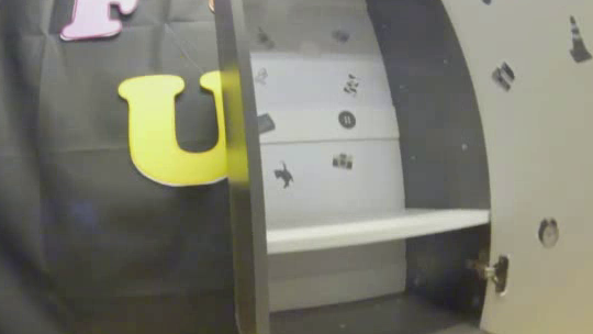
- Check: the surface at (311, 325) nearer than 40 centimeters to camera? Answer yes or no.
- no
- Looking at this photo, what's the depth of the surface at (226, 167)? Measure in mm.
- 788 millimeters
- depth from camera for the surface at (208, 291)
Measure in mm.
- 759 millimeters
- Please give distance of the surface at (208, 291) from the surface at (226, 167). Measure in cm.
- 33.7 centimeters
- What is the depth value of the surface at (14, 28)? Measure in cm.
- 72.2 centimeters
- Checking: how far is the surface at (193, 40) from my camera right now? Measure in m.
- 0.887 meters
